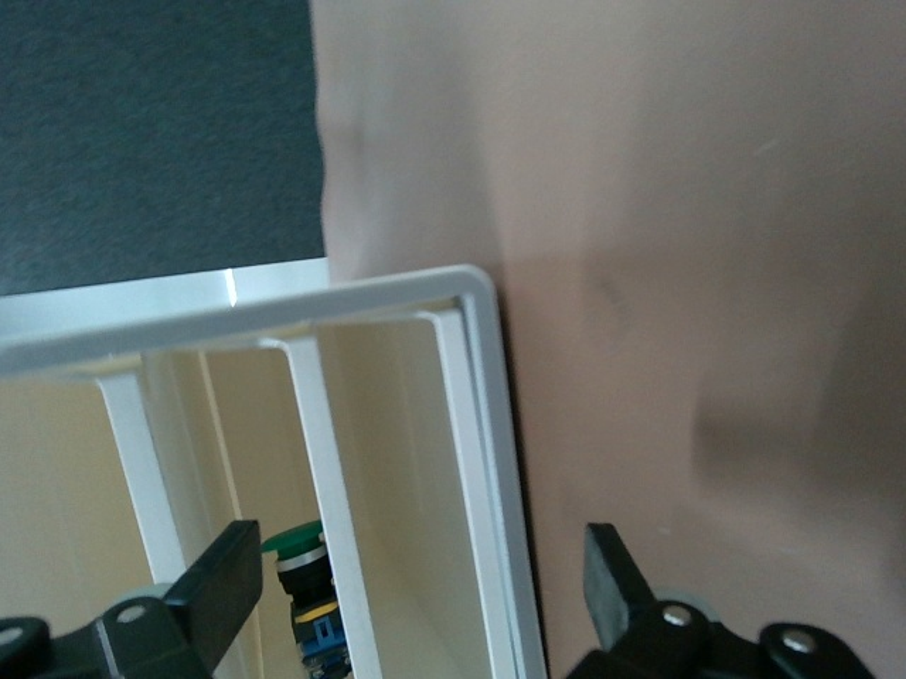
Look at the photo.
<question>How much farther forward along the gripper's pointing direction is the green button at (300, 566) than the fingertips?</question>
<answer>Estimated 12.0 centimetres.</answer>
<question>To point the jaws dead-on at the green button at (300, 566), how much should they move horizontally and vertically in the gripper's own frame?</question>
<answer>It's 7.3 centimetres to the left and 6.6 centimetres down in the gripper's frame.</answer>
